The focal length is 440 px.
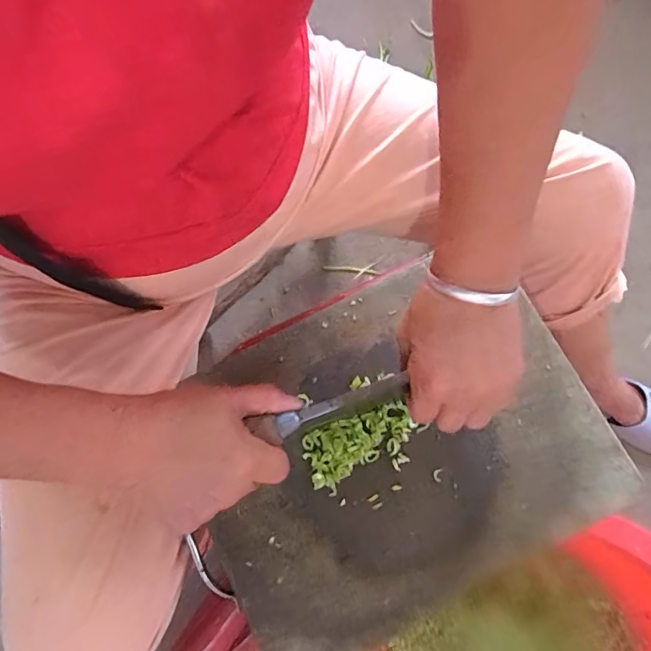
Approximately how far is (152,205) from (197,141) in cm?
5.7

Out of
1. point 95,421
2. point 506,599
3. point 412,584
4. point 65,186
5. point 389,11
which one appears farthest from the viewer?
point 389,11

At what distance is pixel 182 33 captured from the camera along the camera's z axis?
0.180 meters

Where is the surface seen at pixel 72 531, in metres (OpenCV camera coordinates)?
(-0.188, 0.153, 0.331)

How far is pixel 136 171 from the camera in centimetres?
25.0

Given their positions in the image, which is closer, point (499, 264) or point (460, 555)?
point (499, 264)

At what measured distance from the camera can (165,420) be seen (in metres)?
0.282

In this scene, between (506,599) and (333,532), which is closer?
(333,532)

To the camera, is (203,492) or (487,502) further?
(487,502)

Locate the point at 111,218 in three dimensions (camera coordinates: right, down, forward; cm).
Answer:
(-13.7, -6.8, 28.7)

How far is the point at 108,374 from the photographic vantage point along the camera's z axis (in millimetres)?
373

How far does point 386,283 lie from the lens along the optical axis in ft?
1.419

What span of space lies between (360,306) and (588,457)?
0.244m

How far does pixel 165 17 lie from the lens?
171 mm

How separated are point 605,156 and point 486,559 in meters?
0.396

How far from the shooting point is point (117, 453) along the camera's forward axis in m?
0.264

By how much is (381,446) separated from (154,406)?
0.202 meters

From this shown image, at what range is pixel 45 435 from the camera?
246mm

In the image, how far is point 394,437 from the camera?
395 mm

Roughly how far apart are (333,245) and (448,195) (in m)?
0.570

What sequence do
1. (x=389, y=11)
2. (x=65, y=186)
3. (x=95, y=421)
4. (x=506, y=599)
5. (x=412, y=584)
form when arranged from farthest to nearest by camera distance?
(x=389, y=11)
(x=506, y=599)
(x=412, y=584)
(x=95, y=421)
(x=65, y=186)

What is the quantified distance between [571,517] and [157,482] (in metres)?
0.345

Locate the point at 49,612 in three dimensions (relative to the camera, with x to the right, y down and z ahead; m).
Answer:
(-0.192, 0.200, 0.309)
